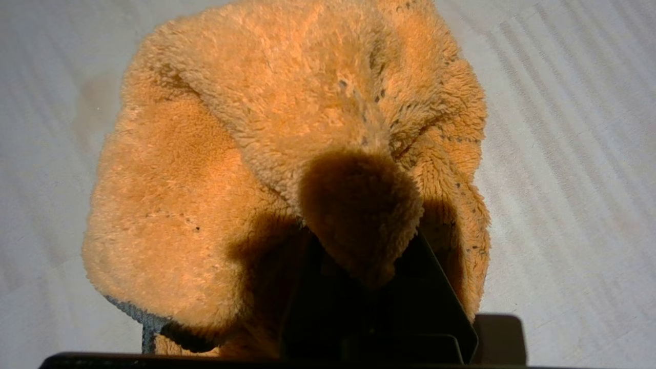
Point (60, 59) is at a depth of 157 mm.
From where the picture was taken, point (89, 343) is about 133 mm away.
The segment joining point (525, 209) and point (484, 331) has a length of 51 mm.
Along the camera's viewing axis, point (547, 302) is 128 mm out.
Seen from the camera, point (525, 209) lies at a depth of 135 mm.
From the lens, point (75, 68) is about 156 mm away.
